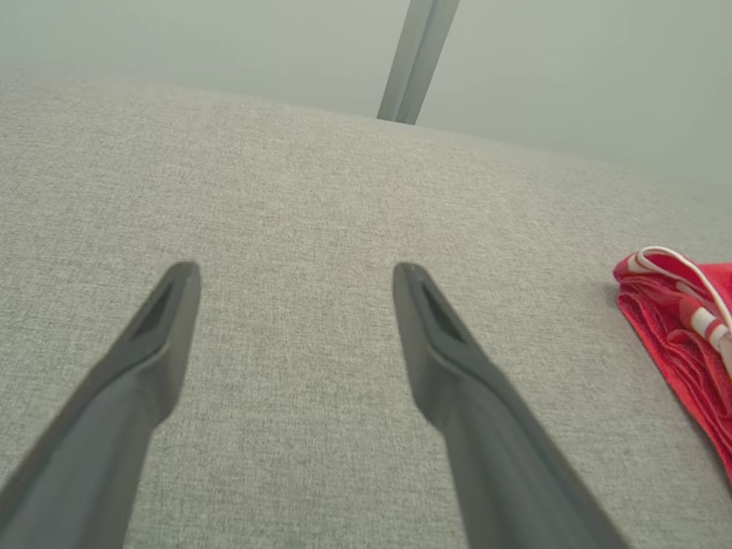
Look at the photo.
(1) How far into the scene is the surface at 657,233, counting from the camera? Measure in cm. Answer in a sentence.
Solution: The surface at 657,233 has a depth from the camera of 39.1 centimetres.
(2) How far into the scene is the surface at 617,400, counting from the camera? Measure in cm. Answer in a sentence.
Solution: The surface at 617,400 has a depth from the camera of 24.8 centimetres.
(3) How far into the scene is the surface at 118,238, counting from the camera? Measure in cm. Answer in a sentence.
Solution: The surface at 118,238 has a depth from the camera of 23.0 centimetres.
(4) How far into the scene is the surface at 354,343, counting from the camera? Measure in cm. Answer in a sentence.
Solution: The surface at 354,343 has a depth from the camera of 22.6 centimetres.
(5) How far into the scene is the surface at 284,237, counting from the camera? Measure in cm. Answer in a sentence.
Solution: The surface at 284,237 has a depth from the camera of 26.5 centimetres.
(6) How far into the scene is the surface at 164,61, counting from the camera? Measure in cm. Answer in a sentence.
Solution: The surface at 164,61 has a depth from the camera of 66.9 centimetres.
